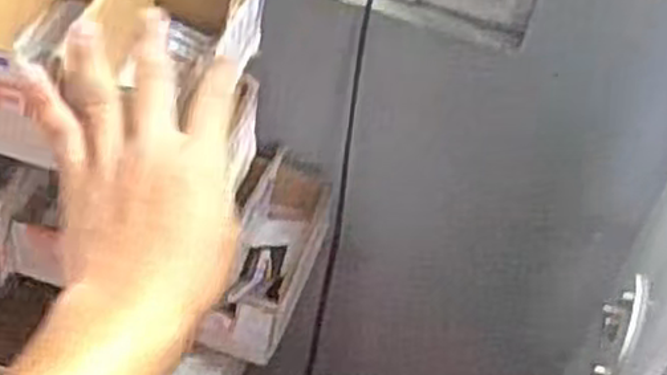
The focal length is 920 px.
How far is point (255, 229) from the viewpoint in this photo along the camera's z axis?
2.782ft

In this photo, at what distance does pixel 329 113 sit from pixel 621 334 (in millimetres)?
327

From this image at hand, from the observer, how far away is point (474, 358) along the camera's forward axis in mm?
931

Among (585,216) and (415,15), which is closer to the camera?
(415,15)

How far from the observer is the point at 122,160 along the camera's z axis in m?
0.45

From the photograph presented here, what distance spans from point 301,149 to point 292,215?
65 millimetres

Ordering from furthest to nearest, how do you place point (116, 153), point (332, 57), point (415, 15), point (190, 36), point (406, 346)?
point (406, 346) → point (332, 57) → point (415, 15) → point (190, 36) → point (116, 153)

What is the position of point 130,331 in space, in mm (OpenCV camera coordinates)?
(-88, 63, 407)

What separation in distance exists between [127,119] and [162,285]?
0.09 metres

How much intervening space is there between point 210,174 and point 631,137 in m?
0.42

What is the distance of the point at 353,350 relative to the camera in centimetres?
99.8

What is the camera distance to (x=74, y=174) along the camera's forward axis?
1.504ft

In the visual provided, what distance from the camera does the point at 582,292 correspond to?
2.723 feet

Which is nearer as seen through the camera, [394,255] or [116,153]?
[116,153]

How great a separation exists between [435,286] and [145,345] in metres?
0.56

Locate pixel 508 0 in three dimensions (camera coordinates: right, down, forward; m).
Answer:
(0.133, -0.142, 0.689)

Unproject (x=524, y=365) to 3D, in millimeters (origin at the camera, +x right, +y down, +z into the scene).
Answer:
(187, 174, 898)

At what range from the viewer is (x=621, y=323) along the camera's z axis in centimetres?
61.3

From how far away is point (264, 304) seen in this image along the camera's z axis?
28.42 inches

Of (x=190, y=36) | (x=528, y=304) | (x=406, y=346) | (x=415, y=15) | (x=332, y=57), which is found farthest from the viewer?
(x=406, y=346)

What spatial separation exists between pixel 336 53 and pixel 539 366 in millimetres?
361

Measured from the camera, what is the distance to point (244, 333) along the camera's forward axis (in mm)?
732

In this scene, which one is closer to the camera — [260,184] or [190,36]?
[190,36]
